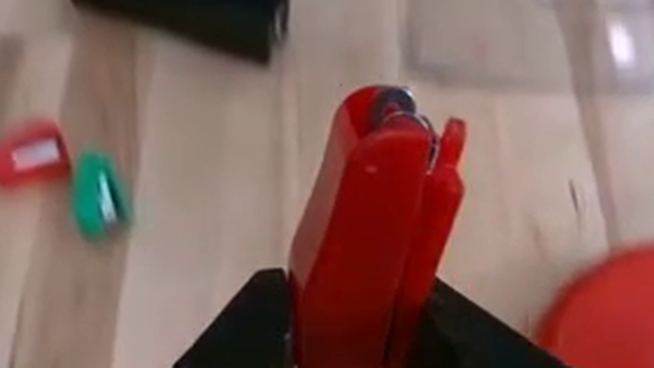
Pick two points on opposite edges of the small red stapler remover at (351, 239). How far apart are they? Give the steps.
True size ≈ 1.9 cm
Edge pixels: (300, 223), (438, 267)
Size in the image = √((438 − 300)² + (267 − 223)²) = 145 px
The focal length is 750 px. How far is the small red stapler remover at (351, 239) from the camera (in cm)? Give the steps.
Distance from the camera = focal length × true size / size in the image = 750 × 1.9 / 145 = 9.8 cm
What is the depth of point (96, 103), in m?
0.39
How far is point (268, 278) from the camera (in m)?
0.10
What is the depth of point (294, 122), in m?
0.39
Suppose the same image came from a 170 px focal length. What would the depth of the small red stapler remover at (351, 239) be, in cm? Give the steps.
Distance from the camera = focal length × true size / size in the image = 170 × 1.9 / 145 = 2.2 cm
